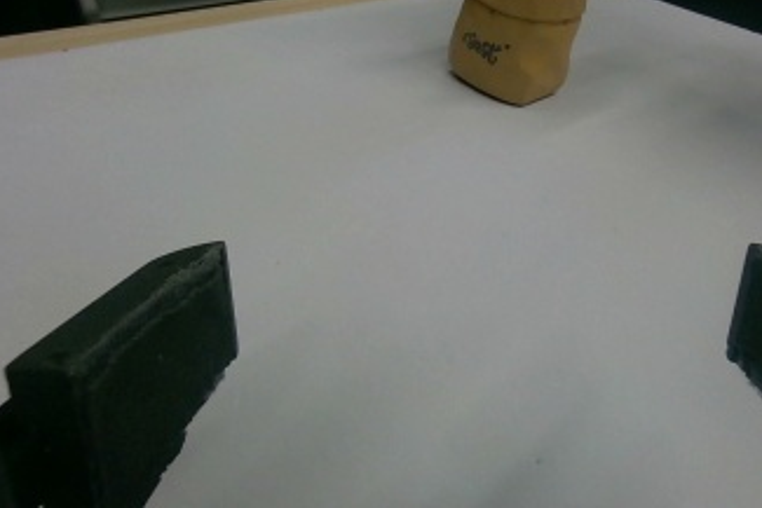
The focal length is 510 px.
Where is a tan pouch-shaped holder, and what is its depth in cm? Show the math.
Position in the image: (516, 22)
Edge pixels: (460, 14), (571, 45)
Size in pixels = √((571 − 460)² + (45 − 14)²) = 115 px
Real size ≈ 7.6 cm
Distance from the camera = focal length × real size ÷ size in pixels = 510 × 7.6 ÷ 115 = 33.7 cm
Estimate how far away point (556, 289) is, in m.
0.223
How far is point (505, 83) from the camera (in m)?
0.338
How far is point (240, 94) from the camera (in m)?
0.315
